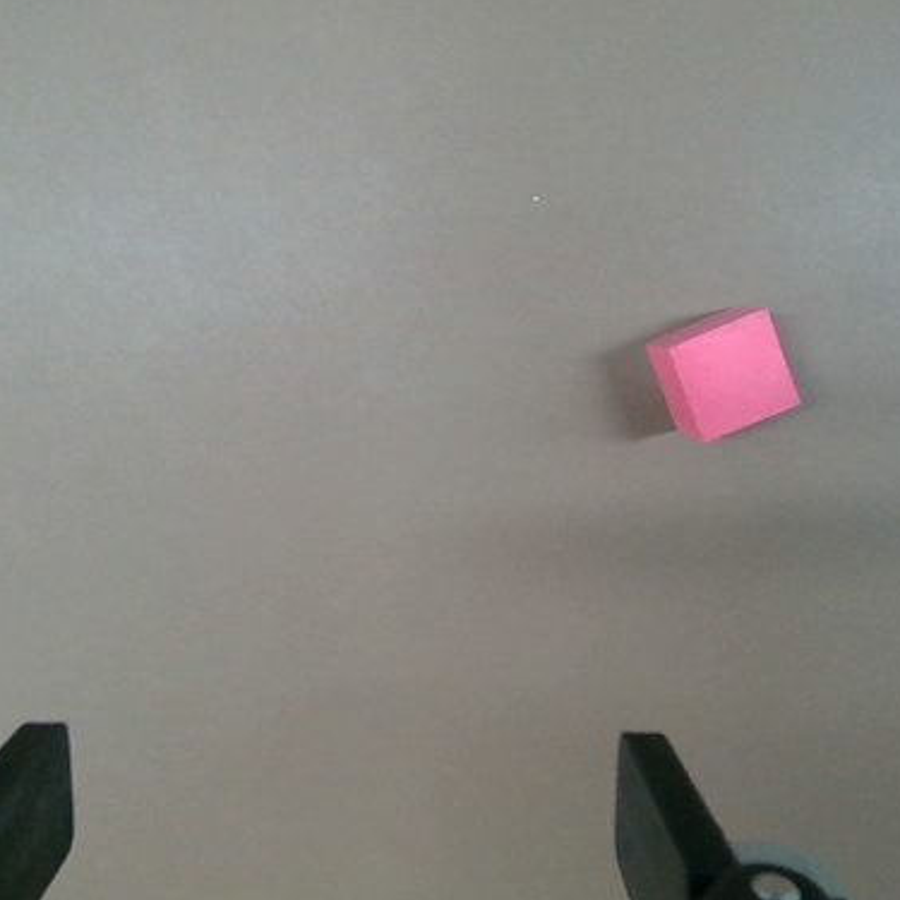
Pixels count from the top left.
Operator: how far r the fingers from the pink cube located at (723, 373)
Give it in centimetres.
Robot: I'd put it at 42.4 centimetres.
